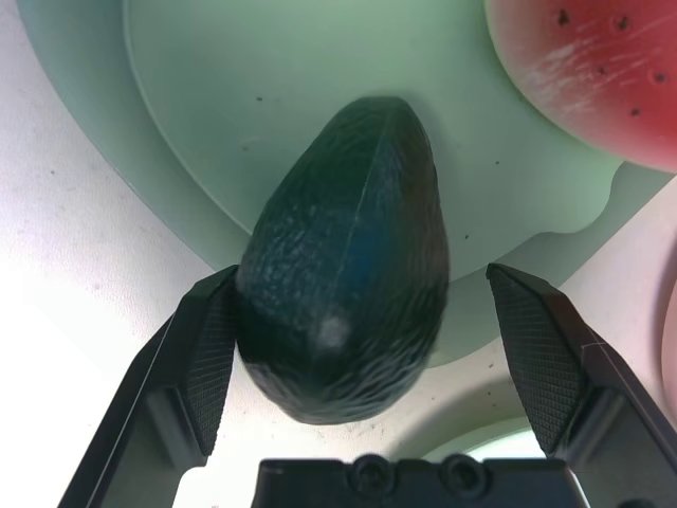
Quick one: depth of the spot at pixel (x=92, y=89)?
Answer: About 134 mm.
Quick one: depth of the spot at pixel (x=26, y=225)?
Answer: About 141 mm.
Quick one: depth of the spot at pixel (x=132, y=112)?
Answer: About 136 mm.
